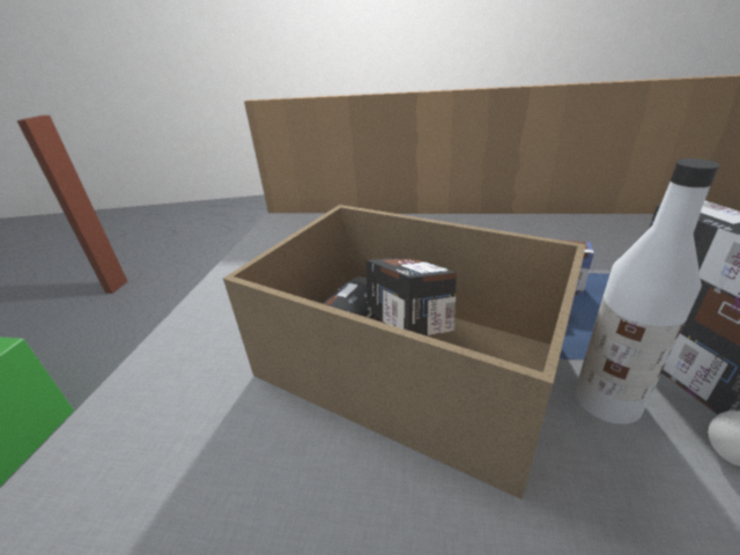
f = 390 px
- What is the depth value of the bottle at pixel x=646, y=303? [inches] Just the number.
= 14.9
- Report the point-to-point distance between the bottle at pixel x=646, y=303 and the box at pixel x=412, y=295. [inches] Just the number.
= 9.3
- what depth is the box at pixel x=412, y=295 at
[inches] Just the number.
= 18.3
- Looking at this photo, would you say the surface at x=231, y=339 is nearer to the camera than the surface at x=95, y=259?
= yes
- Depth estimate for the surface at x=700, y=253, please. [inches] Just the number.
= 17.5
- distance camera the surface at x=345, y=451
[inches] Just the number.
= 18.0
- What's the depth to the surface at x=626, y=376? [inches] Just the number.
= 16.8
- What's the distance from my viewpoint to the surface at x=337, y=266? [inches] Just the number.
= 27.0
